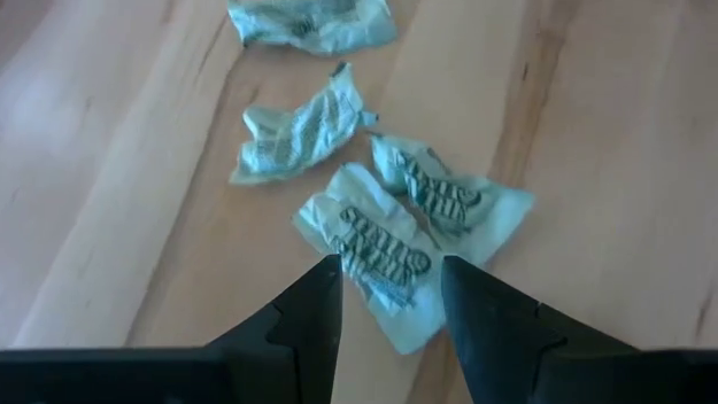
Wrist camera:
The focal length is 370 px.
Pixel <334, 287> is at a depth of 8.7 cm.
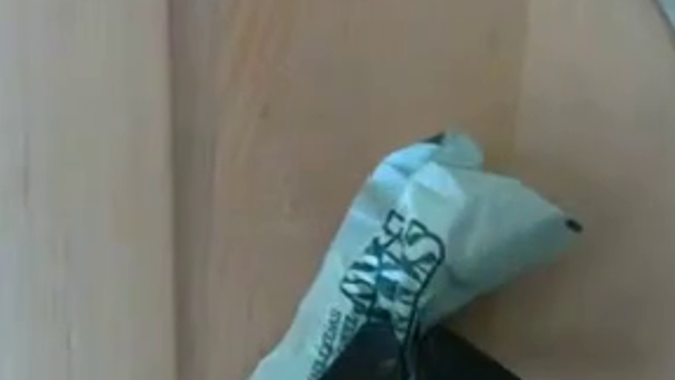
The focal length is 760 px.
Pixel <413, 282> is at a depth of 10.1 cm.
